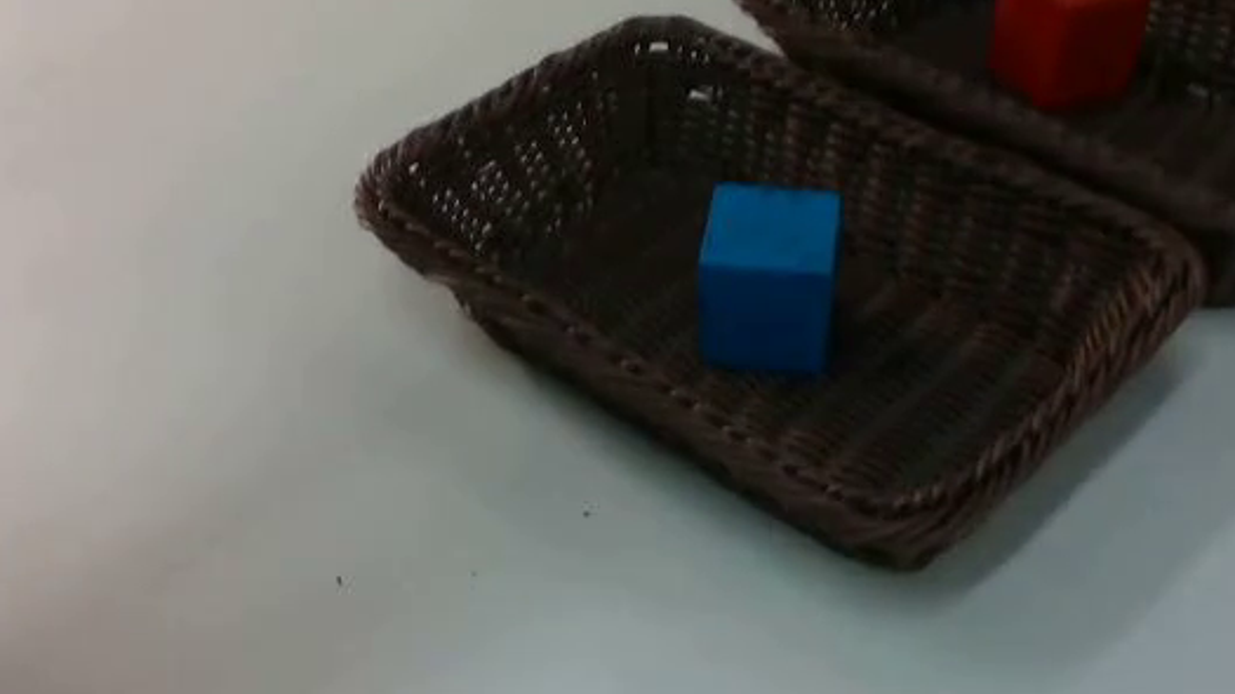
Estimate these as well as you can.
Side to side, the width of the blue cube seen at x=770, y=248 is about 2.0 inches.
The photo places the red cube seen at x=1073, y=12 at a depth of 24.6 inches.
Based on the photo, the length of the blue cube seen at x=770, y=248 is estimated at 2.8 inches.
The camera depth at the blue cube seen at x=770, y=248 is 20.9 inches.
